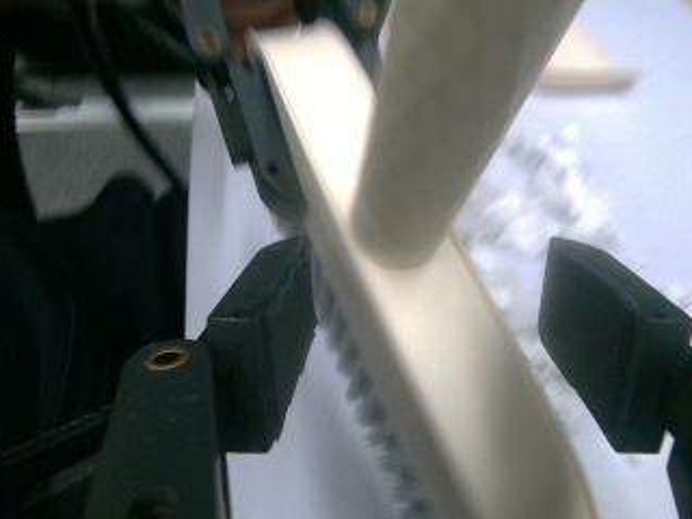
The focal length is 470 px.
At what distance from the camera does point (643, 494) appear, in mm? Its depth is about 182 mm.
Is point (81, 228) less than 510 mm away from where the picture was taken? yes
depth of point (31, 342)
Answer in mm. That's 250 mm.
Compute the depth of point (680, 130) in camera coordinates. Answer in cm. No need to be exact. Roughly 33 cm from the viewpoint.
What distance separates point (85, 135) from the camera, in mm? It's 1268 mm away.
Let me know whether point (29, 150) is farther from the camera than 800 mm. yes
